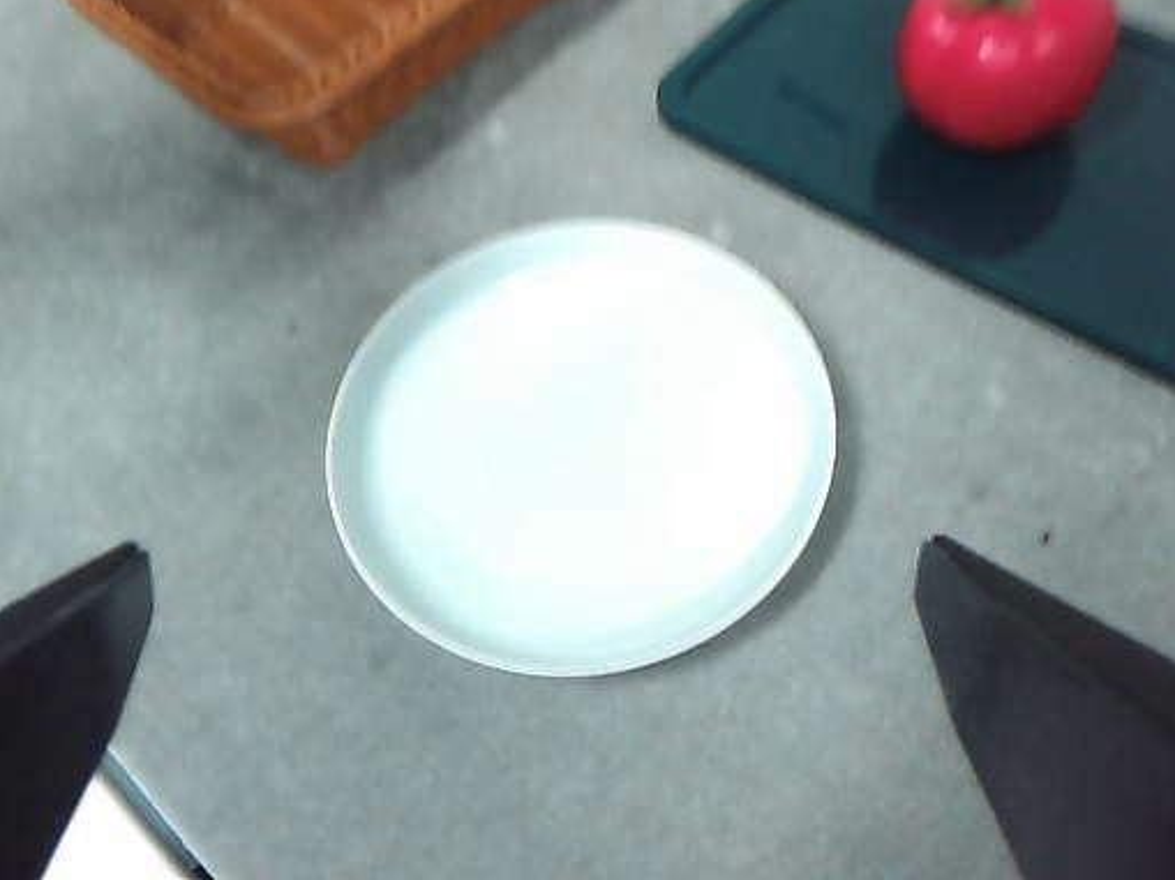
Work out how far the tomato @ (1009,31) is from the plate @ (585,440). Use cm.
22.0 cm.

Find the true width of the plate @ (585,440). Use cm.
18.4 cm.

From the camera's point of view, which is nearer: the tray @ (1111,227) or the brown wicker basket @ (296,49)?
The tray.

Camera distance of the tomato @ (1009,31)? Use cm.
39.1 cm.

